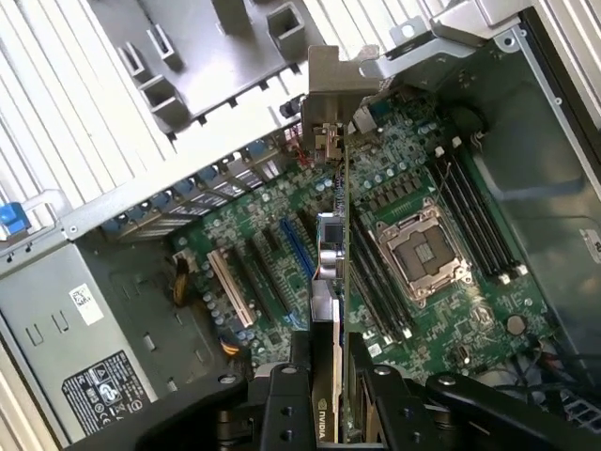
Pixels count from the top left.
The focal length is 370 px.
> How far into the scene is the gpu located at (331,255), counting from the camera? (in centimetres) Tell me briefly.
15.9 cm, roughly.
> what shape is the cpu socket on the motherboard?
It's roughly square, with a metal frame around it.
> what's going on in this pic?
A black gripper is holding an NVIDIA card edge-on over the green motherboard inside an open computer case.
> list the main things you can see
An open computer case with a green motherboard, memory slots, a CPU socket, a card marked NVIDIA, some cables and a black gripper.
